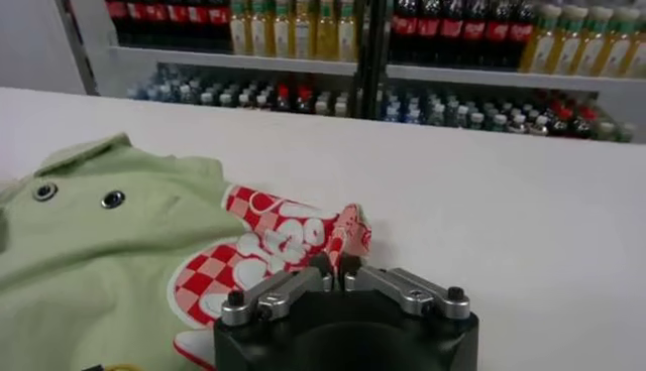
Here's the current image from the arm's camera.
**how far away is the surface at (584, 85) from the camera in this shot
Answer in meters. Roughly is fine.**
about 1.05 m

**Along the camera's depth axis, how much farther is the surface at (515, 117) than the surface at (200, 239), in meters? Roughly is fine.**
about 0.92 m

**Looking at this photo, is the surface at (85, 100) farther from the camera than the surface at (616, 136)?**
no

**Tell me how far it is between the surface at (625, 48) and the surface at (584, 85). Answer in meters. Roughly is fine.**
about 0.14 m

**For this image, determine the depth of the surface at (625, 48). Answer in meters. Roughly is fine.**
about 1.01 m

